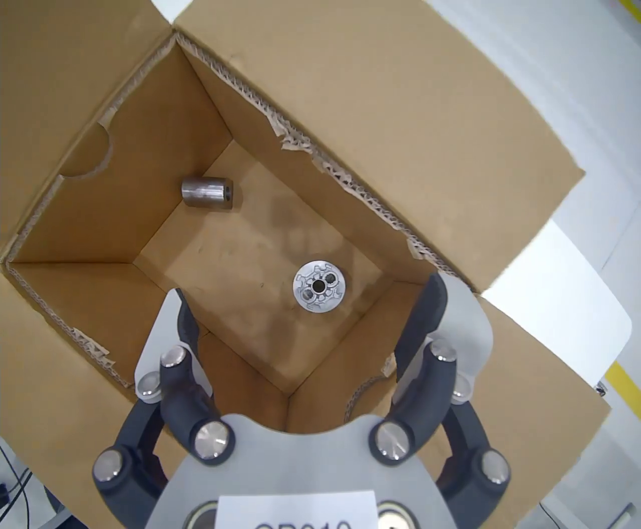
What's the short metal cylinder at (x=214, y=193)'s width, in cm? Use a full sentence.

A gripper closing on the short metal cylinder at (x=214, y=193) needs an opening of about 3.7 cm.

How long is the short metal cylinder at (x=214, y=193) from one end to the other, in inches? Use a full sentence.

The estimated length of the short metal cylinder at (x=214, y=193) is 2.4 in.

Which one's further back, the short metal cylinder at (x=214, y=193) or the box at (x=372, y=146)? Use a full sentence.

Of the short metal cylinder at (x=214, y=193) and the box at (x=372, y=146), the more remote from the camera is the short metal cylinder.

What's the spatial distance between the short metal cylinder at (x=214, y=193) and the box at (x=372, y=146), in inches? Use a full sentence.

The vector from the short metal cylinder at (x=214, y=193) to the box at (x=372, y=146) has a length of 8.1 in.

